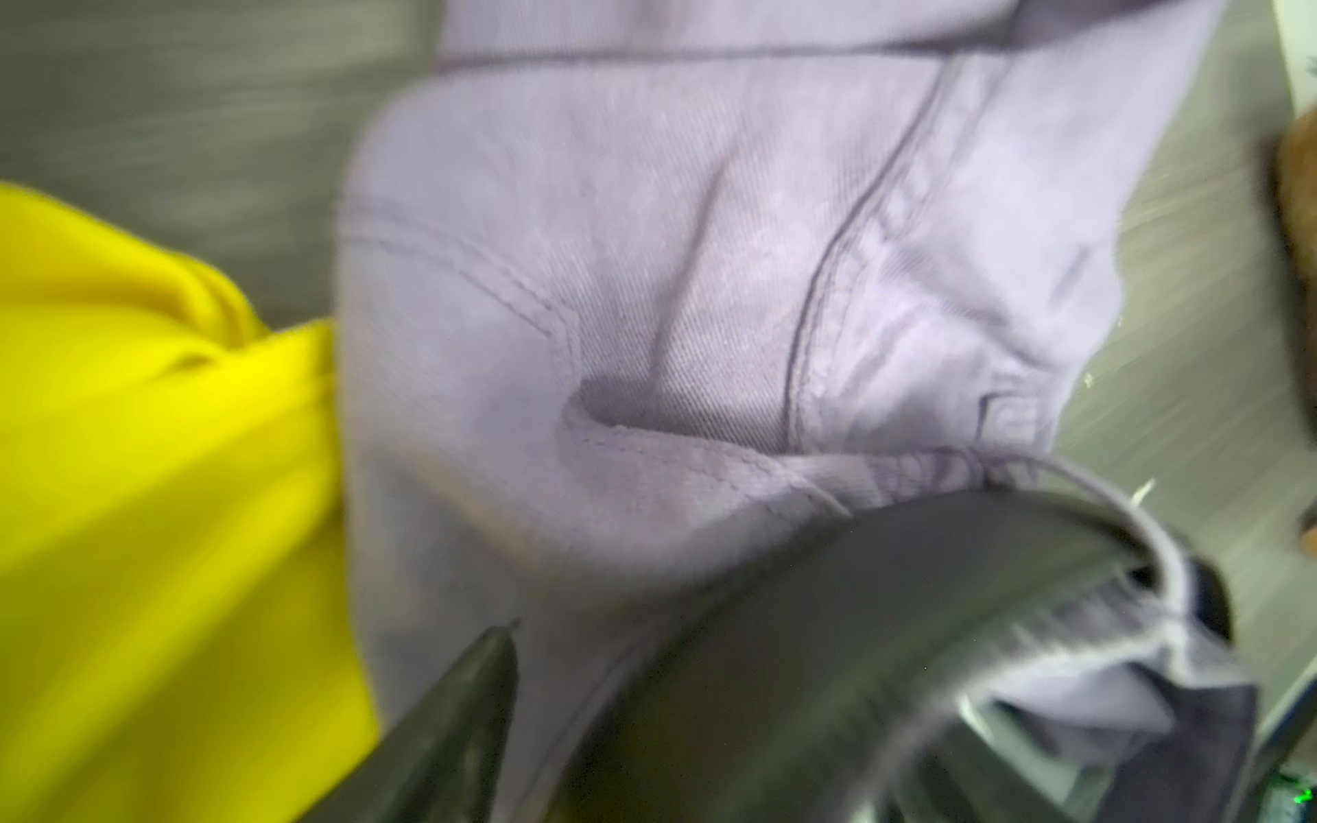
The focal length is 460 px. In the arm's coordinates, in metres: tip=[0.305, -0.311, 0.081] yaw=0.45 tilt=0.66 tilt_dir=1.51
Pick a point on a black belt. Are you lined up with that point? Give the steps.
Black belt: at (855, 626)
Where the gripper would land if lowered straight down: (604, 573)
Error right in the picture ≈ 0.018 m
Error up in the picture ≈ 0.015 m, ignoring height (the point only appears below the landing spot because of the viewpoint)
Picture right, in the arm's axes = (cos(yaw), sin(yaw)) = (cos(0.45), sin(0.45)) = (0.900, 0.435)
Picture up, in the arm's axes = (-sin(yaw), cos(yaw)) = (-0.435, 0.900)
Move = error right · picture right + error up · picture up = 0.018 · (0.900, 0.435) + 0.015 · (-0.435, 0.900) = (0.010, 0.021) m
Goal = tip + move = (0.305, -0.311) + (0.010, 0.021) = (0.315, -0.290) m
Length of the move = √(0.010² + 0.021²) = 0.023 m
Lined up (within 0.02 m)? 0.023 ≥ 0.02, so no
